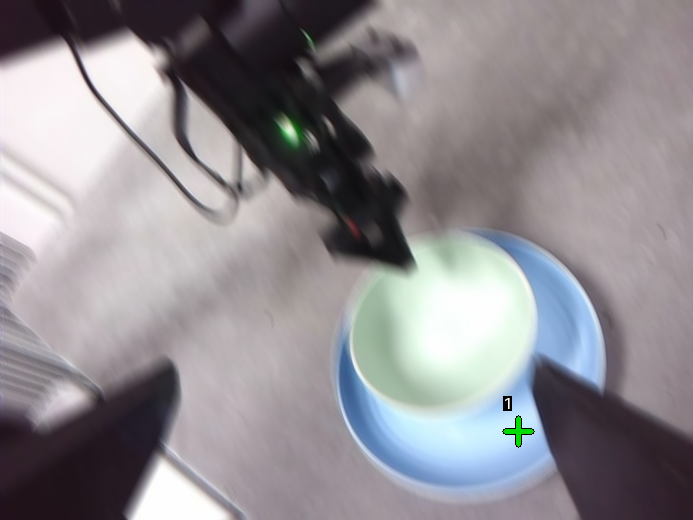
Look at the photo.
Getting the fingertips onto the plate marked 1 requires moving 0.111 metres right, 0.160 metres down and 0.166 metres forward.
